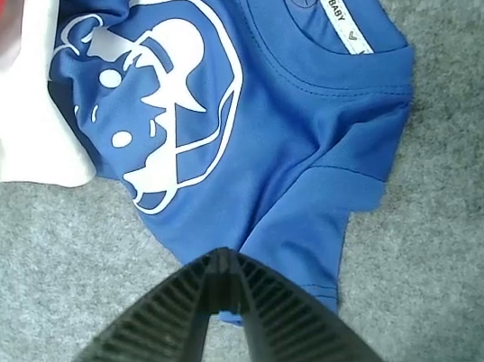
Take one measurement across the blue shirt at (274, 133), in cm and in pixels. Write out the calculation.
Real span ≈ 18.6 cm
Opposite edges: (55, 106), (395, 148)
Apparent span = √((395 - 55)² + (148 - 106)²) = 343 px
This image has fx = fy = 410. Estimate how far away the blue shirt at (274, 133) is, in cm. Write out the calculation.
Depth = focal length · real span / apparent span = 410 · 18.6 / 343 = 22.2 cm
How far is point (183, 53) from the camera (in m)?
0.233
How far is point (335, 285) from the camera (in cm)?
24.4
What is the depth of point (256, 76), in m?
0.221
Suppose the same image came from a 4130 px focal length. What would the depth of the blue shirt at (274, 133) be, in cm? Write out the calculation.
Depth = focal length · real span / apparent span = 4130 · 18.6 / 343 = 224.0 cm
